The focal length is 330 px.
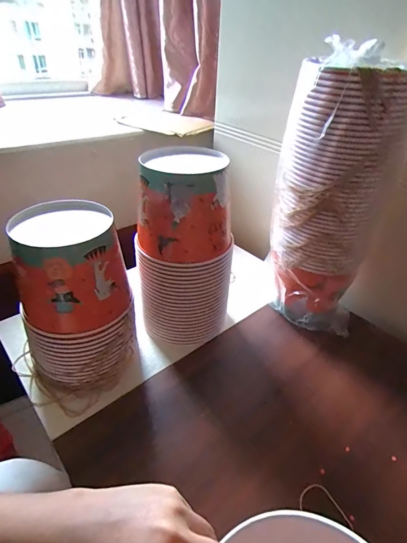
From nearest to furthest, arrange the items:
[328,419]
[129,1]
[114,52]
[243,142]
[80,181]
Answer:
[328,419]
[80,181]
[243,142]
[129,1]
[114,52]

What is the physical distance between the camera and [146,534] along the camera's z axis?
22.5 cm

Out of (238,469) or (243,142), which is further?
(243,142)

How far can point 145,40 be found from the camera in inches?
59.30

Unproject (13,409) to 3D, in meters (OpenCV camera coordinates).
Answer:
(-0.534, 0.388, 0.929)

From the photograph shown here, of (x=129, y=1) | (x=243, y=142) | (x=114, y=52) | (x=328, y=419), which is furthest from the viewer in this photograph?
(x=114, y=52)

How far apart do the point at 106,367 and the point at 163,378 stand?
0.094 m

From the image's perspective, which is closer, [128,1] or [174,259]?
[174,259]

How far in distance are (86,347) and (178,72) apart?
1.137m

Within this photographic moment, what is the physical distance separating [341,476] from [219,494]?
0.526ft

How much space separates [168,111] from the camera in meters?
1.230

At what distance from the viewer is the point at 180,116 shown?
1.170 metres

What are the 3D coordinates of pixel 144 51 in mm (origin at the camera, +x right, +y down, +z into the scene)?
(-271, -1004, 1511)

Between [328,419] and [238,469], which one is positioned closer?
[238,469]

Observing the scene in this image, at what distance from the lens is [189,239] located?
483 millimetres

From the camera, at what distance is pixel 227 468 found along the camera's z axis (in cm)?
43.4

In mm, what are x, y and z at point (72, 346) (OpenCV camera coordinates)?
(-184, 105, 464)

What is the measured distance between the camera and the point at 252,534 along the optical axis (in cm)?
33.3

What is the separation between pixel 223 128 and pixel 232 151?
3.34 inches

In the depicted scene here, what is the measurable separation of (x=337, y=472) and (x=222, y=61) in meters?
0.941

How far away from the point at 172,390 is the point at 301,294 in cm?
28.5

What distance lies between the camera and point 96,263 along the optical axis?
427 millimetres

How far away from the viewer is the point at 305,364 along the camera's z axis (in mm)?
575
